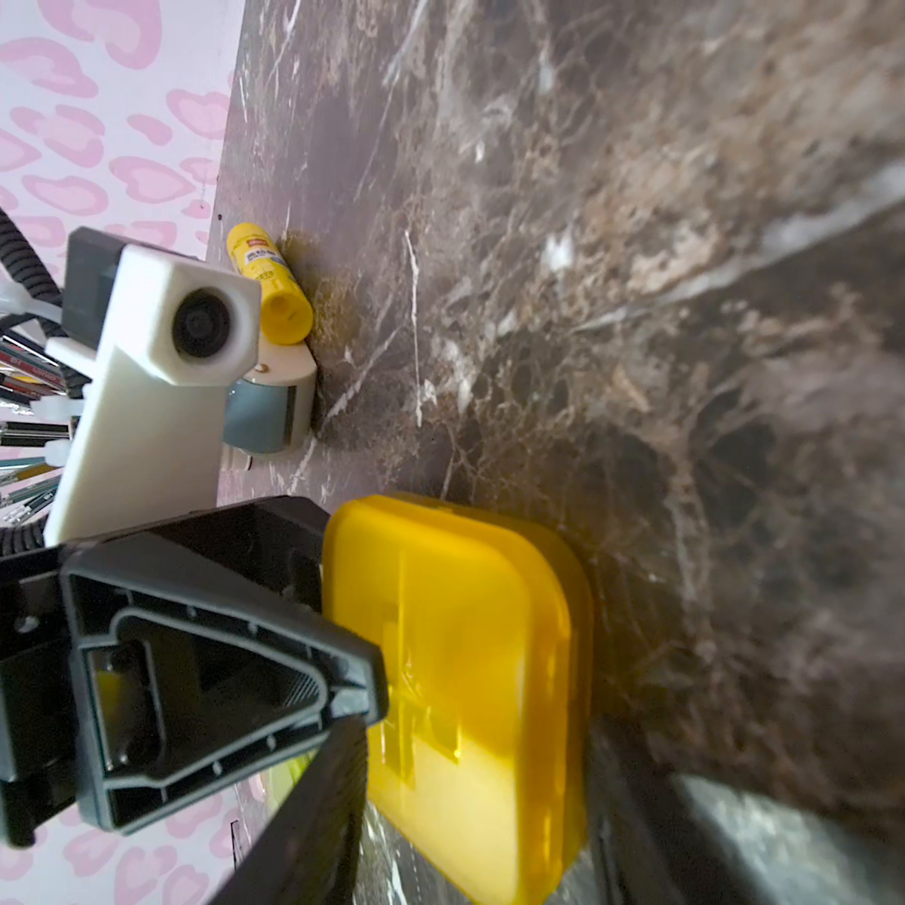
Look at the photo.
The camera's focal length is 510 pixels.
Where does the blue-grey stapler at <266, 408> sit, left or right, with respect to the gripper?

left

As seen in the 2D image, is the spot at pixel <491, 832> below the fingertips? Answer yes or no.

yes

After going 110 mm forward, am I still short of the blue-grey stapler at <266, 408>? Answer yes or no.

yes

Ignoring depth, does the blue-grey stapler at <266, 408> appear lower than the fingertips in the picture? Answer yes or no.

no

